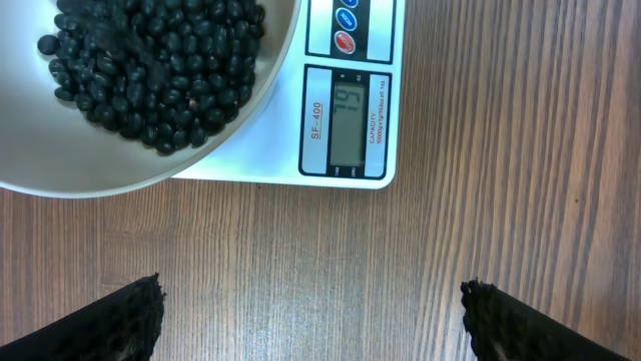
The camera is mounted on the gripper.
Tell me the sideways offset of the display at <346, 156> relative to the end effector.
Probably 1.6 cm right.
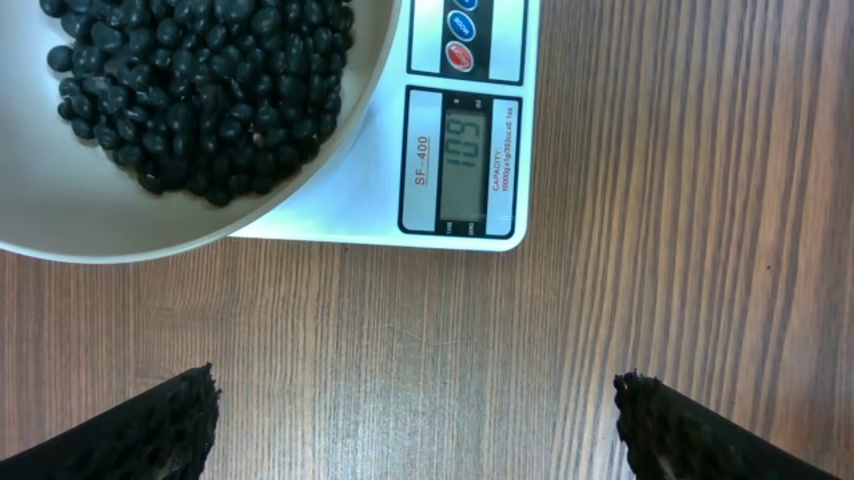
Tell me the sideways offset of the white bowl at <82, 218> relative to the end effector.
Probably 11.7 cm left.
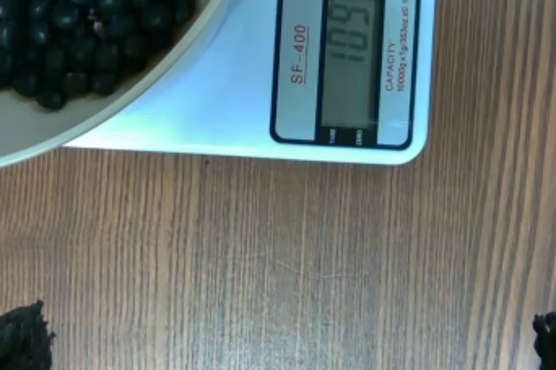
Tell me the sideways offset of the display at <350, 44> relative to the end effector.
Probably 1.7 cm right.
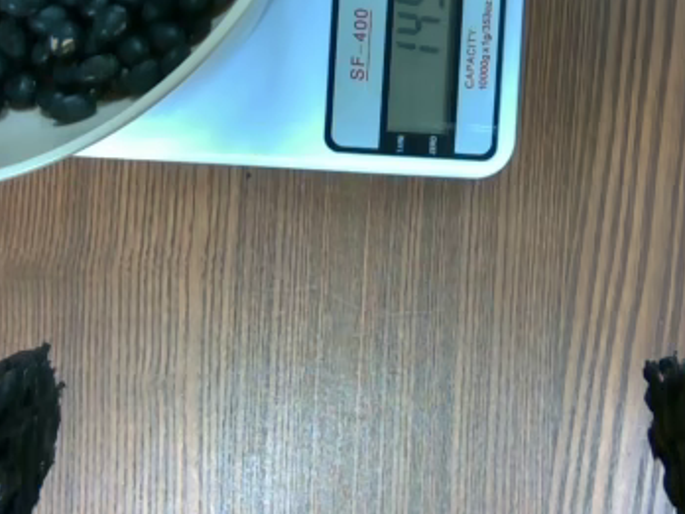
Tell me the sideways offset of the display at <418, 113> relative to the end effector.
Probably 1.6 cm right.
